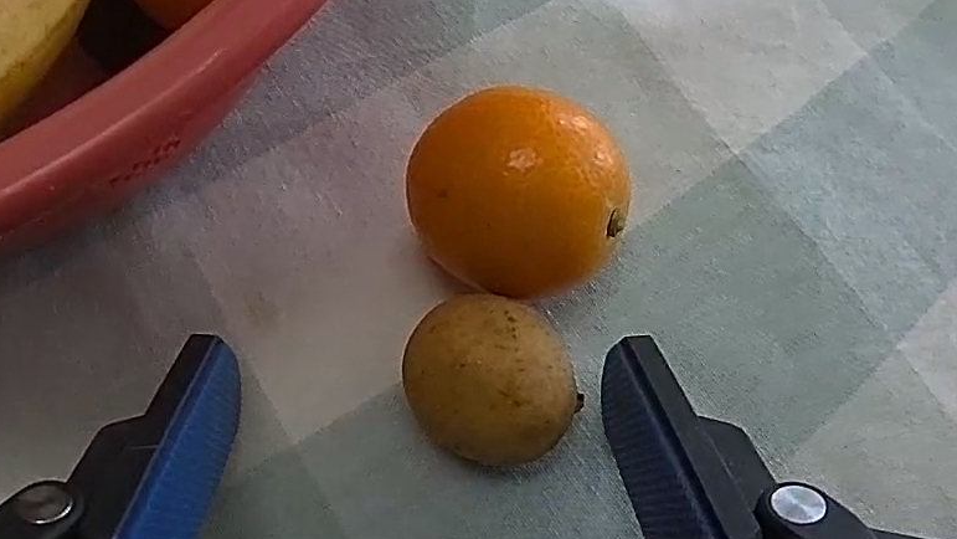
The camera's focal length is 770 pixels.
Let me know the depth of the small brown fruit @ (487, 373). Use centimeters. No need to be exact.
About 11 centimeters.

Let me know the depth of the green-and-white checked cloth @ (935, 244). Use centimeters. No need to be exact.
About 14 centimeters.

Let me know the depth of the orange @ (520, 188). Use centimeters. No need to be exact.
About 11 centimeters.

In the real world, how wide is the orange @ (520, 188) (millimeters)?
About 36 millimeters.

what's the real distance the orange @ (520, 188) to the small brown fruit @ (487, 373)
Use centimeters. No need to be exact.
About 3 centimeters.

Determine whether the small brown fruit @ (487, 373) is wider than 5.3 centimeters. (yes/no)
No.

